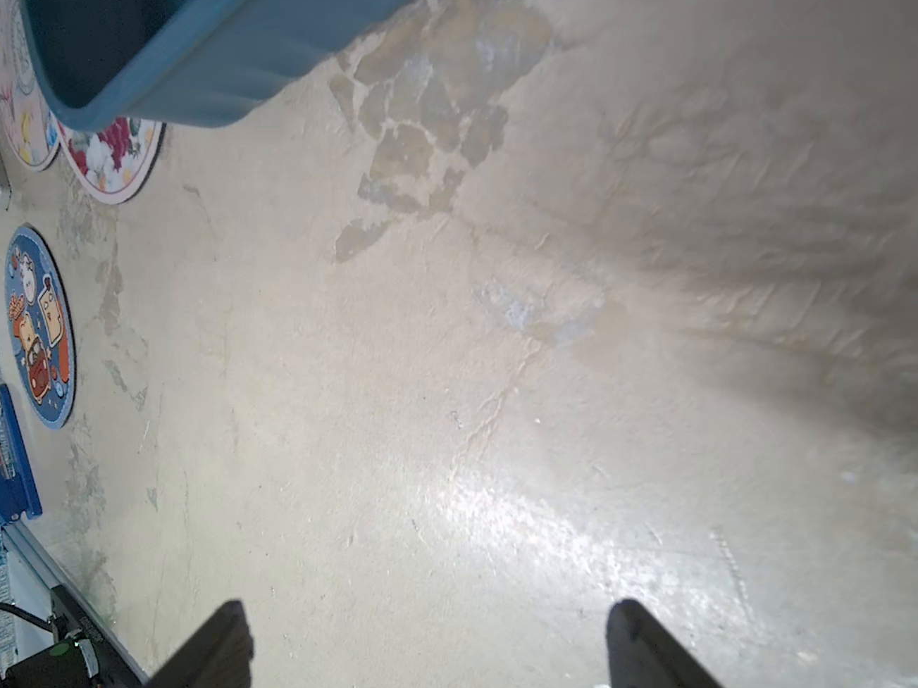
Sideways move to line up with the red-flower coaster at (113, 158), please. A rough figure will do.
Left: 22 cm
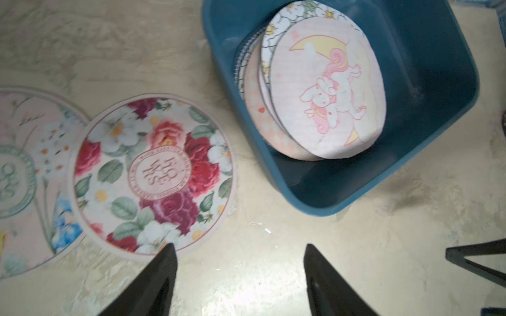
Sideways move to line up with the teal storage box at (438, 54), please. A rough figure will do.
Right: 30 cm
